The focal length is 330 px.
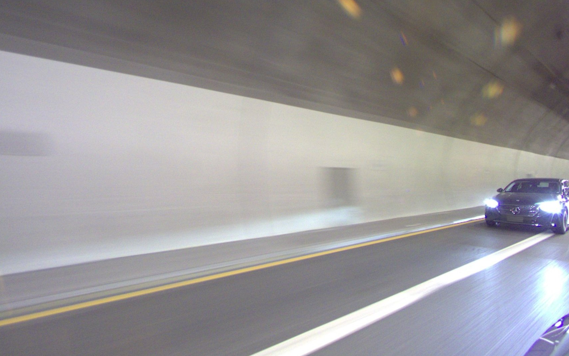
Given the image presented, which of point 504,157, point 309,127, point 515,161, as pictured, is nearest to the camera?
point 309,127

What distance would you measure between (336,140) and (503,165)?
14.3 metres

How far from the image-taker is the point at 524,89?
50.5 ft

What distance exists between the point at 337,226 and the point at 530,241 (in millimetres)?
4405

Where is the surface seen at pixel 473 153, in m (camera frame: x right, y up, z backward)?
(8.97, 1.11, -15.67)

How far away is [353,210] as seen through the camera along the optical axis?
9.56 m

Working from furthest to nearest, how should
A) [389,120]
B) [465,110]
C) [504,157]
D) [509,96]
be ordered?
[504,157], [509,96], [465,110], [389,120]

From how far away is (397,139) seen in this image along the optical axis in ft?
37.1

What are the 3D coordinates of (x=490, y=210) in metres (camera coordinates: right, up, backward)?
(6.15, -0.93, -9.89)

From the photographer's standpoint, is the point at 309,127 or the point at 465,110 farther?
the point at 465,110

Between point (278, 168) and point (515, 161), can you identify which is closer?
point (278, 168)

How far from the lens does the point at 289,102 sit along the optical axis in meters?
7.93

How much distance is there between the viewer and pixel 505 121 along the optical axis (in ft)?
54.8

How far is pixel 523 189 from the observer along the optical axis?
11.2 metres

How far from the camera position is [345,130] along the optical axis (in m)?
9.48

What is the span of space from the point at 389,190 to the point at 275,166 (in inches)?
192

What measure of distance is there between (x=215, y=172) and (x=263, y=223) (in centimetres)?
156

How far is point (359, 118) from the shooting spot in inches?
386

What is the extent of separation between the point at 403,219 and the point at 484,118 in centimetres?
804

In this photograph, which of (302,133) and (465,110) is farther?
(465,110)

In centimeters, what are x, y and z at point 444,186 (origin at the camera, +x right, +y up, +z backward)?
(658, -35, -1365)

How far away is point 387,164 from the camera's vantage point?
435 inches

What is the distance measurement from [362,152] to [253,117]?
417 centimetres
